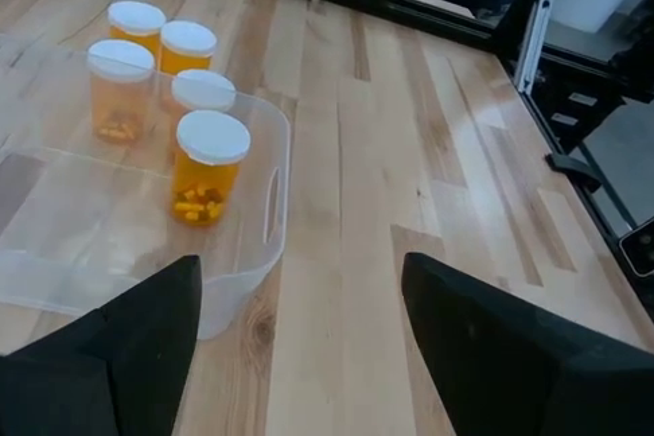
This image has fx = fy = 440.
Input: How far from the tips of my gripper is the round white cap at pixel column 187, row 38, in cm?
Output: The fingertips are 28.6 centimetres from the round white cap at pixel column 187, row 38.
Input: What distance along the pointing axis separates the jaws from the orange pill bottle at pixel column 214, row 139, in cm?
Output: The orange pill bottle at pixel column 214, row 139 is 16.1 centimetres ahead.
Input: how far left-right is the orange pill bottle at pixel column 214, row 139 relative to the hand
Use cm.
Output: 4.2 centimetres to the left, roughly.
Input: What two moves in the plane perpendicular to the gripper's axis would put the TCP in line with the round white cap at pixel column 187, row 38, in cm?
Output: The sideways and vertical offset from the gripper's axis to the round white cap at pixel column 187, row 38 is 7.4 centimetres to the left and 5.6 centimetres up.
